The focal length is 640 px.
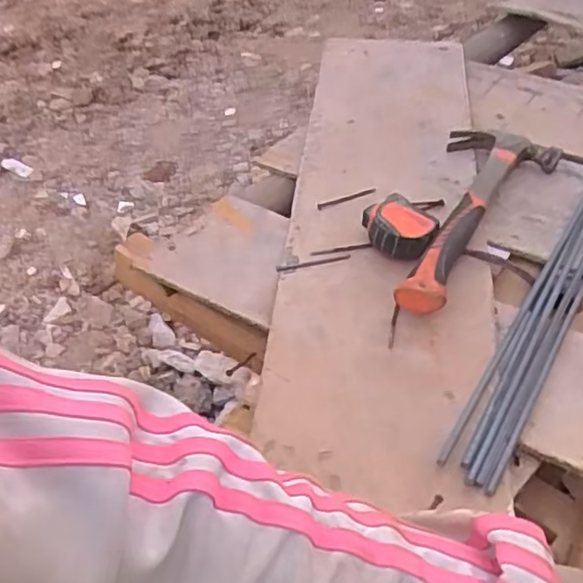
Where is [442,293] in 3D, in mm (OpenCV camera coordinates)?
(137, 2, 577)

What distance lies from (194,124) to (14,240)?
0.92m

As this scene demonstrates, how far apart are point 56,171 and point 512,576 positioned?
2463 millimetres

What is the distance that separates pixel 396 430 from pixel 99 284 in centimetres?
167.1

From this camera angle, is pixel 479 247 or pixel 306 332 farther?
pixel 479 247

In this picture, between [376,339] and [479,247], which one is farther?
[479,247]

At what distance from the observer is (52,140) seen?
8.331 feet

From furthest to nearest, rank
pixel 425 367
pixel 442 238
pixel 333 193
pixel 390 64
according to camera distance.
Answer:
pixel 390 64
pixel 333 193
pixel 442 238
pixel 425 367

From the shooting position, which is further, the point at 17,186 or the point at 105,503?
the point at 17,186

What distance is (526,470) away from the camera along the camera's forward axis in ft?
1.66

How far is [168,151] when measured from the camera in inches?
101.60

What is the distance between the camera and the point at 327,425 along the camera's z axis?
52.0 centimetres

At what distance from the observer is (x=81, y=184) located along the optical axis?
2.42 m

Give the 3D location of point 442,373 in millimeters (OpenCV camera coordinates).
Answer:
(131, 71, 553)

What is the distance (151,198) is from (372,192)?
5.663 ft

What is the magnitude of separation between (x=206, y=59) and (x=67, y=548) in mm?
2771

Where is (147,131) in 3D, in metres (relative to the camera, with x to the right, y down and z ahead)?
(-0.592, -0.661, 2.629)

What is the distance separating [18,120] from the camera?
2.51 metres

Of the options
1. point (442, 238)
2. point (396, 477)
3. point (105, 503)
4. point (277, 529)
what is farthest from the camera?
point (442, 238)

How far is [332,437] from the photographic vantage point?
0.51 m

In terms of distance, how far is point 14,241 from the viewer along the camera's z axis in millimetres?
2135

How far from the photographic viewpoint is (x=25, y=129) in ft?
8.32

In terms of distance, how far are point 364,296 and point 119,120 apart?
7.603 feet
